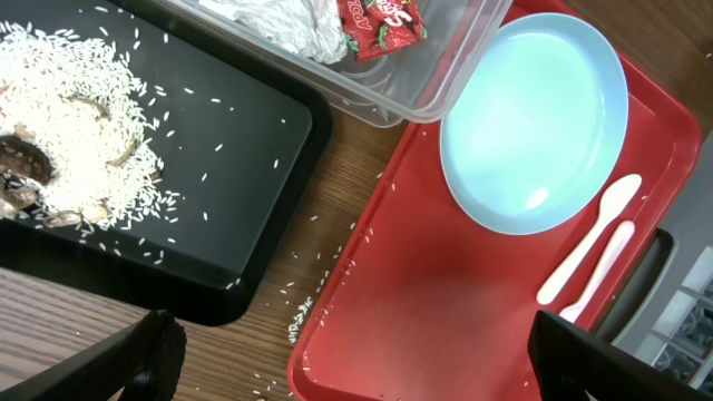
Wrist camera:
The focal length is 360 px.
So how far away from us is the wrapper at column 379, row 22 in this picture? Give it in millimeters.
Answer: about 226 mm
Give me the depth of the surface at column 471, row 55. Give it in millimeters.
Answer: about 187 mm
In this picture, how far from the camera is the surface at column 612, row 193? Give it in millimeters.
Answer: about 355 mm
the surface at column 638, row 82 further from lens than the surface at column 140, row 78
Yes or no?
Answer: yes
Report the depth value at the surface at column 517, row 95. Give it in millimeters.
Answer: about 310 mm
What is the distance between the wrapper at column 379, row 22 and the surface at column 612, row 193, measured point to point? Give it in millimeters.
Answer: about 290 mm
